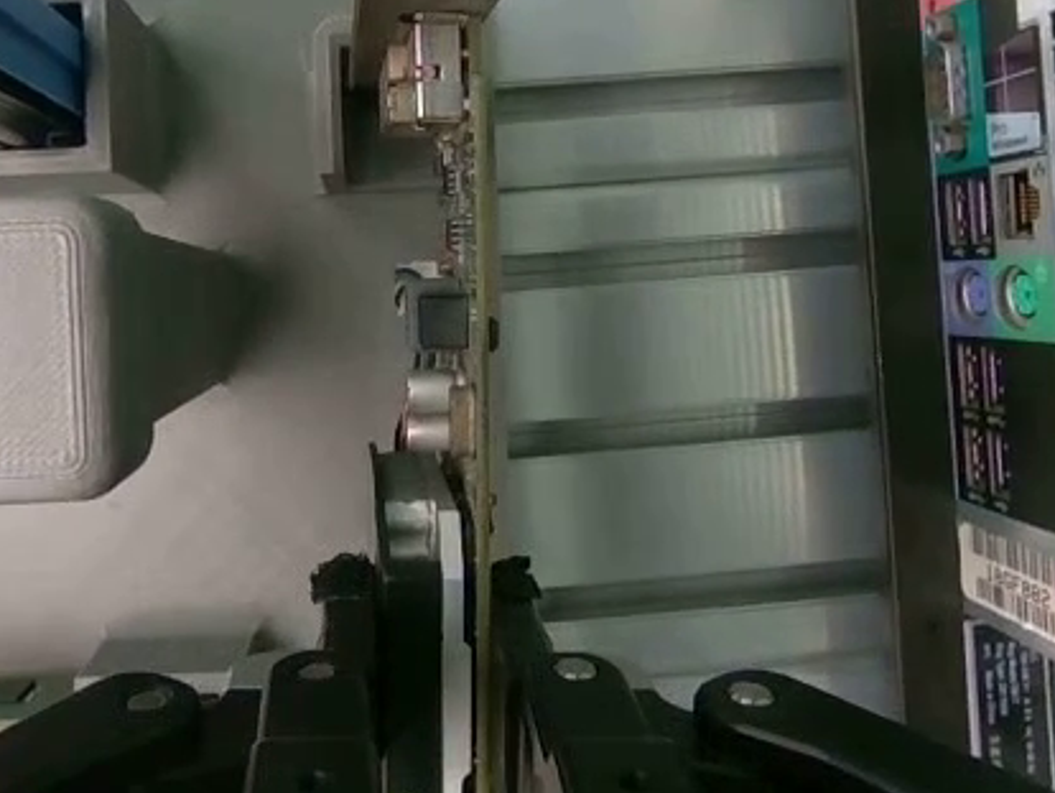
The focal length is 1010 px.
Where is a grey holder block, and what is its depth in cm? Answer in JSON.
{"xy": [6, 340], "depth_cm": 9.0}
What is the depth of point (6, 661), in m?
0.230
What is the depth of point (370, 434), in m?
0.233
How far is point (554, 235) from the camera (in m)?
0.239
